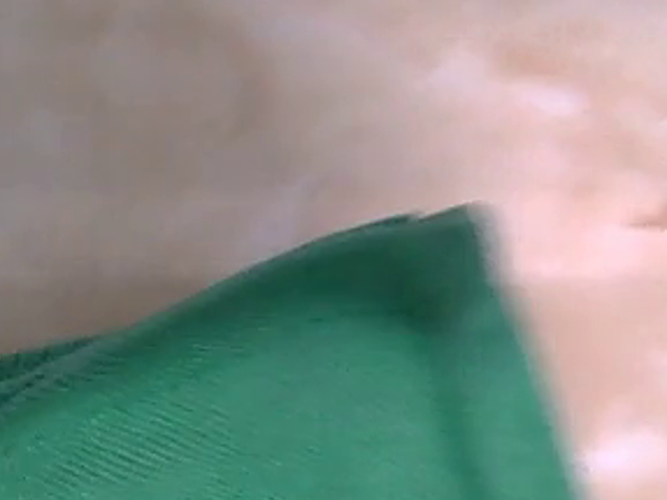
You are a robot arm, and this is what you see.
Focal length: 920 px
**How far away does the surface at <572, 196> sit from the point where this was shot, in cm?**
Depth: 19.7 cm.

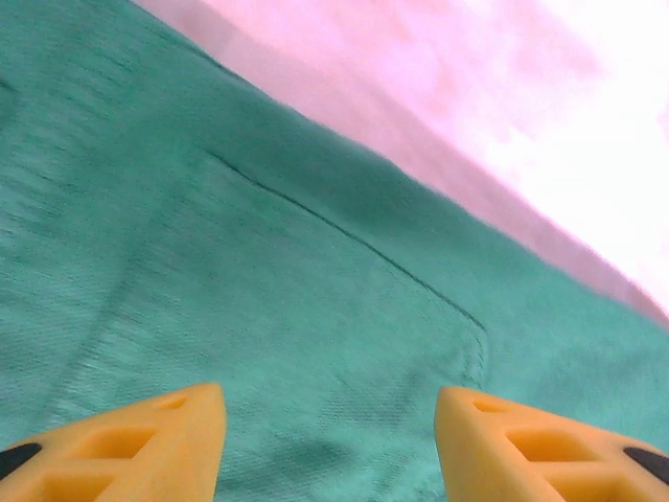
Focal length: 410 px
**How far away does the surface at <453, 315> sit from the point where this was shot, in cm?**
Depth: 15.7 cm.

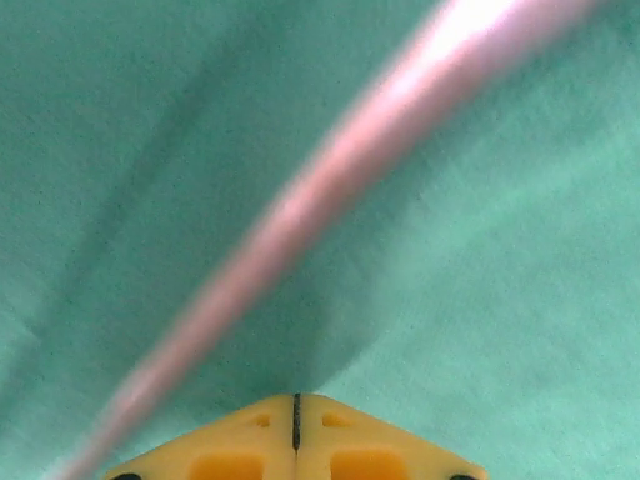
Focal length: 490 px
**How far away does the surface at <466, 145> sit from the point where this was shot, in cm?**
Depth: 8.6 cm.

